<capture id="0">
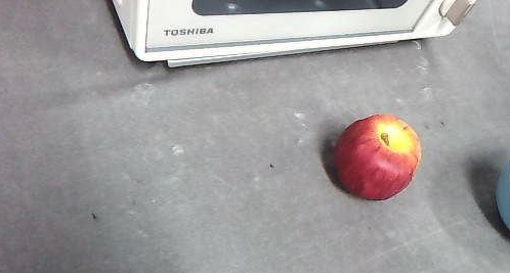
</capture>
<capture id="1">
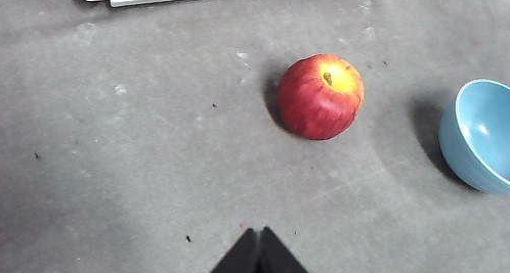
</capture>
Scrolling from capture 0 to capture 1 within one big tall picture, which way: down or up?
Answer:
down
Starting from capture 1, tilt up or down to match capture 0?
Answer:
up
